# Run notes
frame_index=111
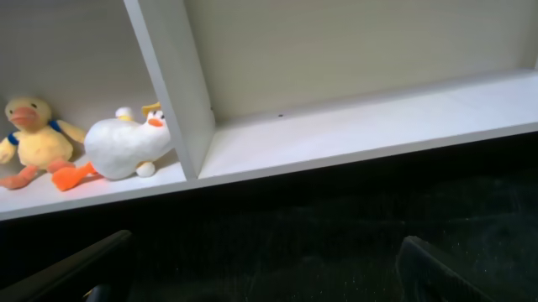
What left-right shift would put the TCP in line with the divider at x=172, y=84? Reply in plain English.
The arm's lateral step to align the jaws with the divider at x=172, y=84 is 106 millimetres to the left.
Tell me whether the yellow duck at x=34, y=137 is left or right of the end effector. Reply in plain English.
Horizontally, the yellow duck at x=34, y=137 is offset from the gripper to the left.
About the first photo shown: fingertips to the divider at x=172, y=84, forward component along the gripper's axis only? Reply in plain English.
Looking down the gripper's axis, the fingertips are behind the divider at x=172, y=84 by 218 millimetres.
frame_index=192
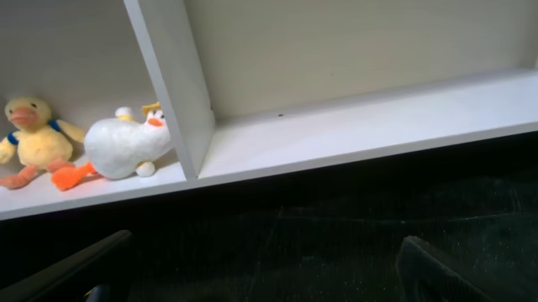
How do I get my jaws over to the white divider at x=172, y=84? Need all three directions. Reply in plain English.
The TCP reaches the white divider at x=172, y=84 after a tool-frame translation of 105 millimetres to the left, 0 millimetres up and 218 millimetres forward.
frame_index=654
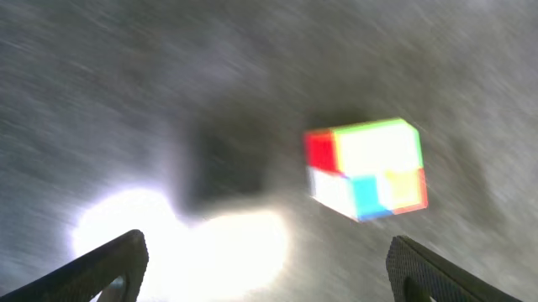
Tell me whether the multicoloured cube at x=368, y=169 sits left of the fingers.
no
